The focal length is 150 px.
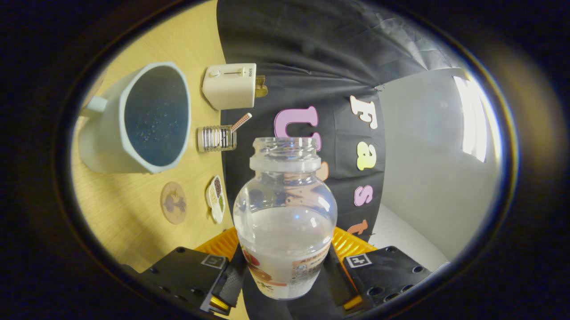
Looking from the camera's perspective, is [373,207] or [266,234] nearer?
[266,234]

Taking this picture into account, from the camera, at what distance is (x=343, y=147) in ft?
3.219

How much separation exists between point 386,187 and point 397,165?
0.343 metres

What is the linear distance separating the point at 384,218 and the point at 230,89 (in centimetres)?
195.8

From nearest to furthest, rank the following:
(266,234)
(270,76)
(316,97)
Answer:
(266,234), (270,76), (316,97)

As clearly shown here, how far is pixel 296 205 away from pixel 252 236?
0.033 meters

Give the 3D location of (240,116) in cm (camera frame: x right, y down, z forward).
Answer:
(-27.2, -32.7, 76.1)

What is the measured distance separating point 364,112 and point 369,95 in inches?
10.06

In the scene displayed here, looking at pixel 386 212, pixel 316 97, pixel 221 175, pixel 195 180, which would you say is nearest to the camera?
pixel 195 180

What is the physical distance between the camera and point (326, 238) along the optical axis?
0.248 feet

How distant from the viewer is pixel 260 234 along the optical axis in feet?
0.232

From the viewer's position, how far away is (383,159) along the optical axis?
3.759ft

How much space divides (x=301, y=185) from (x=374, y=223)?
1.548 meters

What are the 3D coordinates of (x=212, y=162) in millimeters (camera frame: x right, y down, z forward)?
(-241, -14, 419)

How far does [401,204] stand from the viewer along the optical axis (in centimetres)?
129.2

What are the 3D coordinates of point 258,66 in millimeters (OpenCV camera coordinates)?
(-193, -737, 720)

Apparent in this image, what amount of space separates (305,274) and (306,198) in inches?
2.59

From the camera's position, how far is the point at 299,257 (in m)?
0.067

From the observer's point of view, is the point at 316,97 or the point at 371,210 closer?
the point at 316,97

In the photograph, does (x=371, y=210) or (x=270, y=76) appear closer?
(x=270, y=76)

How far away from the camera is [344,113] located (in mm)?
969

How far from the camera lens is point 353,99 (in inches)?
39.05

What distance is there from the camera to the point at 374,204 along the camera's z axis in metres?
1.149
